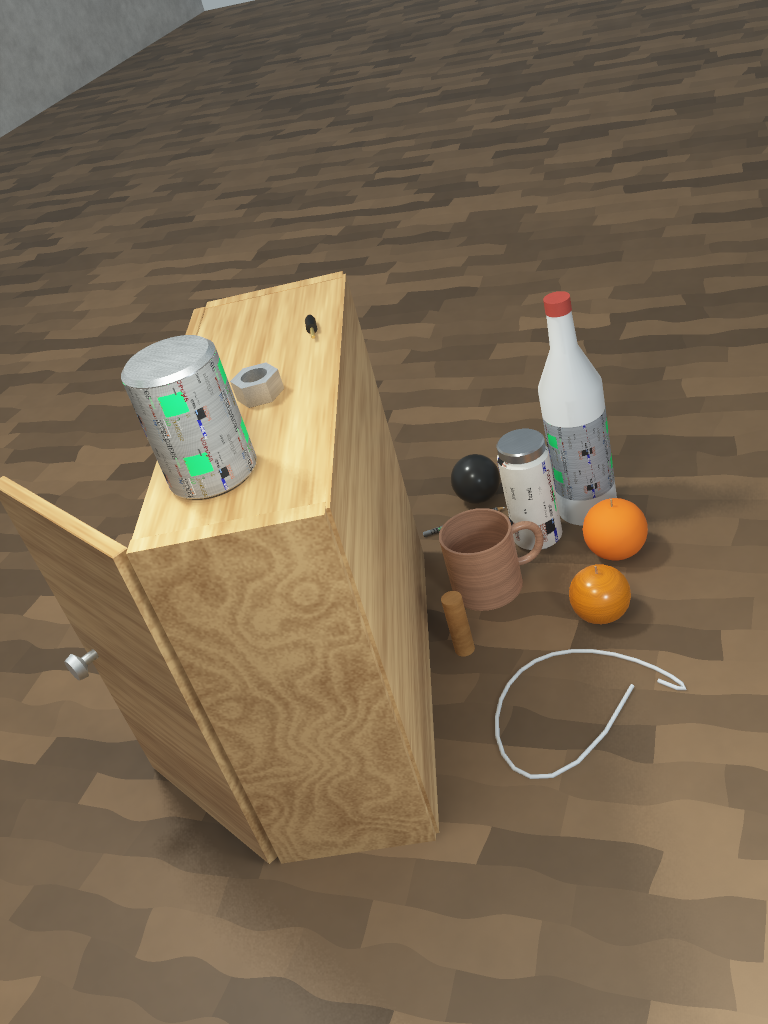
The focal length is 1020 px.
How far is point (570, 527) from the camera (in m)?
1.295
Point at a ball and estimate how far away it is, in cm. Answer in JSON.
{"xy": [475, 478], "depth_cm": 133.8}
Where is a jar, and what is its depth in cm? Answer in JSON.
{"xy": [529, 486], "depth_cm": 120.9}
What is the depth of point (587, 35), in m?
3.187
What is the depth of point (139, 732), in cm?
107.2
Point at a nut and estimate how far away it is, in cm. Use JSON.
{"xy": [257, 385], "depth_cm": 88.8}
